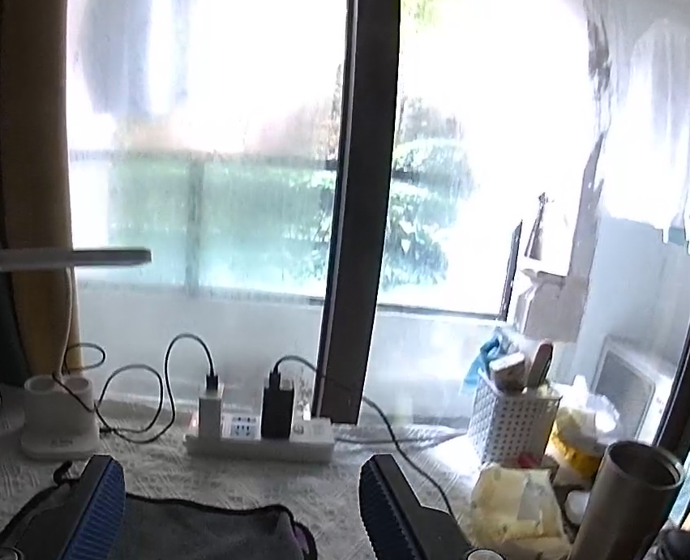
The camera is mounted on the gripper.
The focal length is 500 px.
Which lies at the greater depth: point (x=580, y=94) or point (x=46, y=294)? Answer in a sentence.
Of point (x=580, y=94) and point (x=46, y=294), the more distant from the viewpoint is point (x=580, y=94).
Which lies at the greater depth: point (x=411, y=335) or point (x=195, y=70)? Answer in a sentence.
Of point (x=411, y=335) and point (x=195, y=70), the more distant from the viewpoint is point (x=411, y=335).
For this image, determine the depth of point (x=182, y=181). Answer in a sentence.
The scene depth at point (x=182, y=181) is 0.720 m.
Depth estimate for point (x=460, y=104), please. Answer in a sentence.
The distance from the camera to point (x=460, y=104) is 0.746 m.
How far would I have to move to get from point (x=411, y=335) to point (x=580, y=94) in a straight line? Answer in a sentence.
The estimated distance from point (x=580, y=94) to point (x=411, y=335) is 0.535 m.
